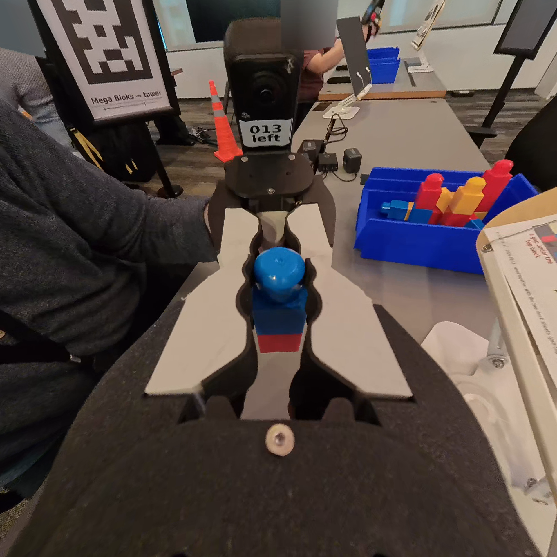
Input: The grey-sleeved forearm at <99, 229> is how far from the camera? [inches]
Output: 13.8
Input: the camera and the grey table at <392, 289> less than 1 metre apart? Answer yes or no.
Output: yes
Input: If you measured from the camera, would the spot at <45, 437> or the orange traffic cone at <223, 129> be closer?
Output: spot at <45, 437>
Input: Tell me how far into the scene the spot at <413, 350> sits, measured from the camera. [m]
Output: 0.074
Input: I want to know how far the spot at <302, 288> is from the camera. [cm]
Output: 13.1
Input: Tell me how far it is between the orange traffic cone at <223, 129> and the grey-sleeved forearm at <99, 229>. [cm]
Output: 268.5
